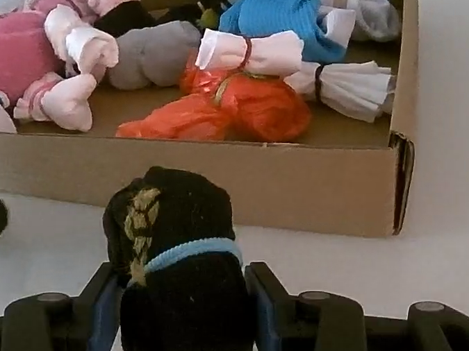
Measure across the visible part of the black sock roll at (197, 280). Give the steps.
Physical span ≈ 2.9 cm
Opposite edges: (122, 292), (243, 274)
Apparent span = √((243 - 122)² + (292 - 274)²) = 122 px
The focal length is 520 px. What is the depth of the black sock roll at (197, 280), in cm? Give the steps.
Depth = focal length · physical span / apparent span = 520 · 2.9 / 122 = 12.4 cm
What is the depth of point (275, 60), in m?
0.24
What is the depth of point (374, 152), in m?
0.17
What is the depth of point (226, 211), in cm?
13.0
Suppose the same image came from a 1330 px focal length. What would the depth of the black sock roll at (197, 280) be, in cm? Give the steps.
Depth = focal length · physical span / apparent span = 1330 · 2.9 / 122 = 31.6 cm
